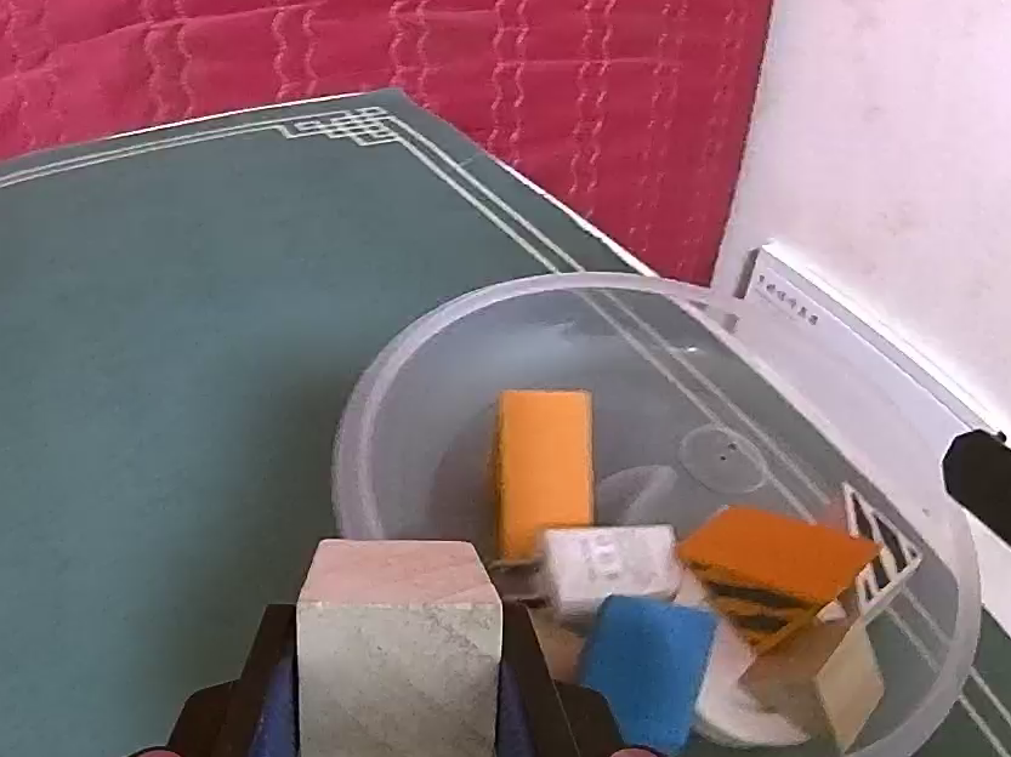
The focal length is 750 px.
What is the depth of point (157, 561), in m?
0.23
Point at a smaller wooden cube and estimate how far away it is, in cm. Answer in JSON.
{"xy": [822, 677], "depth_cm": 16.5}
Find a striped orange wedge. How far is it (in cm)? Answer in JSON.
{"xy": [773, 568], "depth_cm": 18.3}
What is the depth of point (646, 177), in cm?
76.6
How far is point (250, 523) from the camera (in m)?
0.25
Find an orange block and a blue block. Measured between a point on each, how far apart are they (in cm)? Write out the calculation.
Orange block: pixel (540, 471), depth ≈ 23.5 cm
Blue block: pixel (646, 665), depth ≈ 16.8 cm
Gap in the image plane ≈ 4.6 cm
Depth gap = 23.5 − 16.8 = 6.7 cm
Distance = √(gap in the image plane² + depth gap²) = √(4.6² + 6.7²) = 8.1 cm
